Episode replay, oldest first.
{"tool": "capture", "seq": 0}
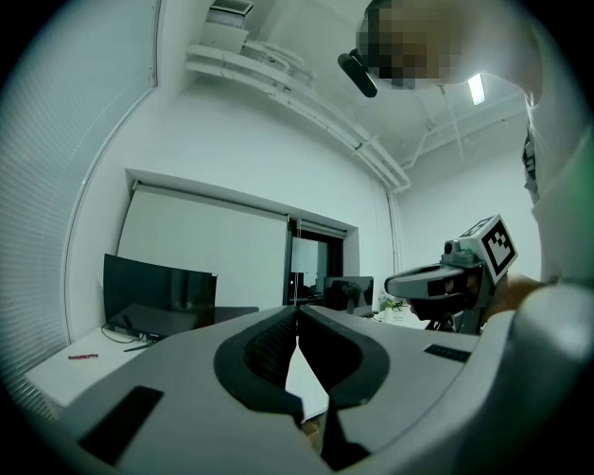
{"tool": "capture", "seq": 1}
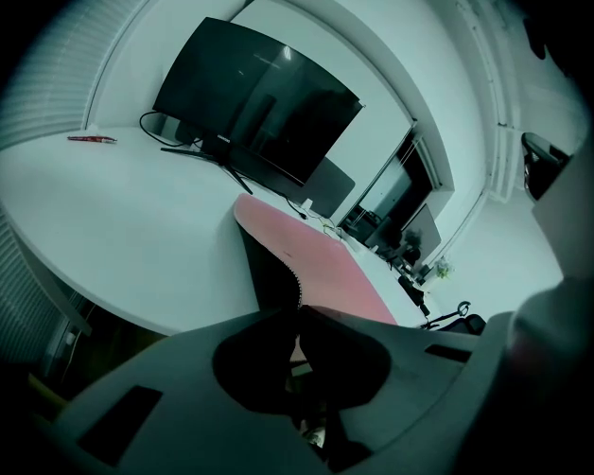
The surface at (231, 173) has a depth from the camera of 0.46 m.
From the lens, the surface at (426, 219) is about 0.79 m away.
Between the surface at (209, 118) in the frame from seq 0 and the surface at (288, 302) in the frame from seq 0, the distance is 1.91 m.
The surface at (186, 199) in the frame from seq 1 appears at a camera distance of 0.23 m.
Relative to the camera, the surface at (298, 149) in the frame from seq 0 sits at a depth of 1.44 m.
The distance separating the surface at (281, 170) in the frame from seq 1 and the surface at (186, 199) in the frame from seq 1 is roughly 0.33 m.
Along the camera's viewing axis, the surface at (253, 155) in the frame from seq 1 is 0.43 m out.
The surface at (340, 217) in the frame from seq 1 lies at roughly 1.07 m from the camera.
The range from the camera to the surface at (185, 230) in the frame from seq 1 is 0.17 m.
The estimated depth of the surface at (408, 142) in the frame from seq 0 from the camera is 2.08 m.
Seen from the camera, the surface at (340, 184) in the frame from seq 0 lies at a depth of 1.69 m.
